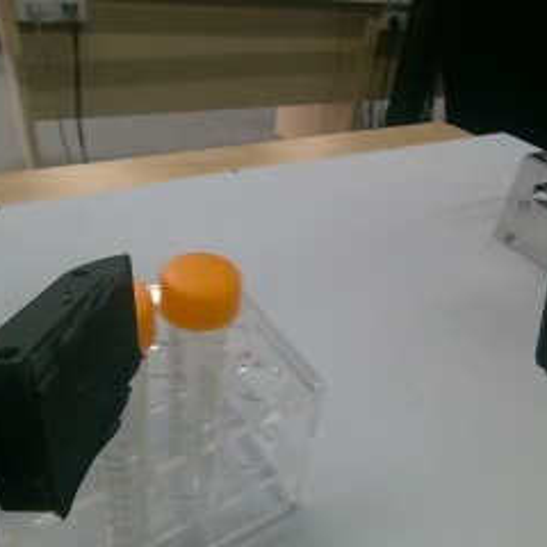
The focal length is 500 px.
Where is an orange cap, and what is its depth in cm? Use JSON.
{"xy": [197, 276], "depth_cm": 12.6}
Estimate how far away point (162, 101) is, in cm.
154.0
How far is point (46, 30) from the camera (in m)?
1.300
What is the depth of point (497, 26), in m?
1.292
